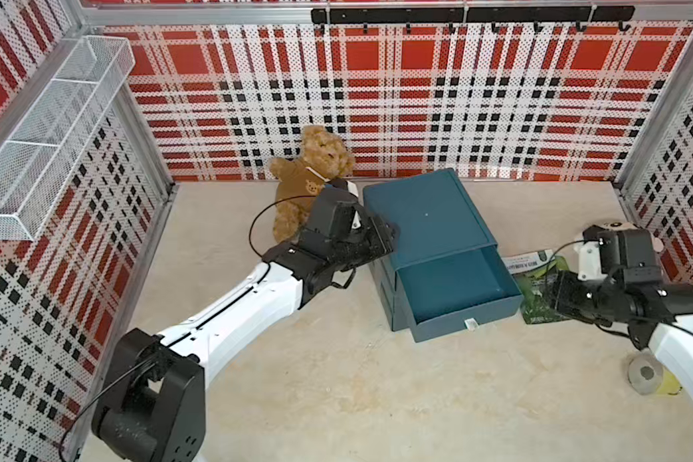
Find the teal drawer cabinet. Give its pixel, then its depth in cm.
(446, 266), 81.1 cm
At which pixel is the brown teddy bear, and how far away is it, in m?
(324, 156), 1.117 m
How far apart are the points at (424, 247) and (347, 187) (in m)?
0.167
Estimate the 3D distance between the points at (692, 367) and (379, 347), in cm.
56.4
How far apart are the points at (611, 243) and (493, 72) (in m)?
0.548
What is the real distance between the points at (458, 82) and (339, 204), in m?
0.561
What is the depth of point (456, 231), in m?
0.854
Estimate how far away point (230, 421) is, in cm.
86.7
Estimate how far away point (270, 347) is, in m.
0.962
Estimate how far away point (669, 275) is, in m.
1.112
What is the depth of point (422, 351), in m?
0.948
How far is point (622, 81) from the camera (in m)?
1.061
